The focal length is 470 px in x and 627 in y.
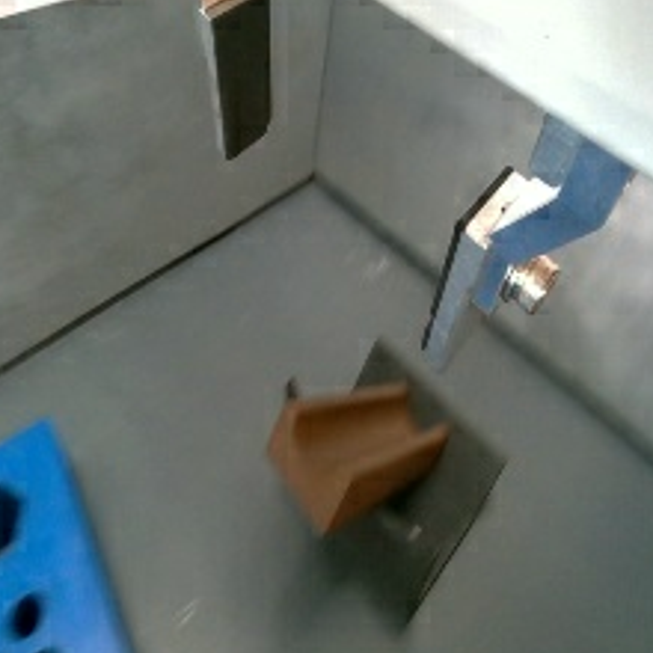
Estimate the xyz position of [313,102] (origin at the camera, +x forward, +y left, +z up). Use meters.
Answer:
(0.564, 0.017, 0.205)

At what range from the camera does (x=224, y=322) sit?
1.425 feet

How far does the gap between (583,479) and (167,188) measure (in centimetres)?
42.1

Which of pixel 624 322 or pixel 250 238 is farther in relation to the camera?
pixel 250 238

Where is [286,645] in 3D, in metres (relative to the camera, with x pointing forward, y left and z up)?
(0.291, 0.025, -0.150)

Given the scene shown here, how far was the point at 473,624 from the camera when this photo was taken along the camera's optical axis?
30.7 cm

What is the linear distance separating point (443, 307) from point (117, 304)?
0.392 metres

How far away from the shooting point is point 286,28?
1.780 feet

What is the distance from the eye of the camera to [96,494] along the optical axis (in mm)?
333

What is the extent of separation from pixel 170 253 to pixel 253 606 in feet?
0.898

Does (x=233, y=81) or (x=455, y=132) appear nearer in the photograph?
(x=233, y=81)

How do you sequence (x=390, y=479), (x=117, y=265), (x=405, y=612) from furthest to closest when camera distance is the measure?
(x=117, y=265) > (x=405, y=612) > (x=390, y=479)

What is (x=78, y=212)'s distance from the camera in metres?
0.415

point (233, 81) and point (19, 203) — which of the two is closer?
point (233, 81)

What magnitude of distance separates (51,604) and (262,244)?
0.323m

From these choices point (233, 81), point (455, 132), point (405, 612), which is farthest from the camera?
point (455, 132)

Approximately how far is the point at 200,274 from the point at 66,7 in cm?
22.1

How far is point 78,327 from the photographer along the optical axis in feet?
1.369

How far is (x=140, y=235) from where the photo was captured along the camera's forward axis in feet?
1.464

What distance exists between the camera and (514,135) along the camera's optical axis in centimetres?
46.3

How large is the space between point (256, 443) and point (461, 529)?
159 millimetres

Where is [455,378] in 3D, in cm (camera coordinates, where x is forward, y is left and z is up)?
(41.9, -11.4, -3.4)

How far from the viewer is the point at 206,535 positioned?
32.4 centimetres
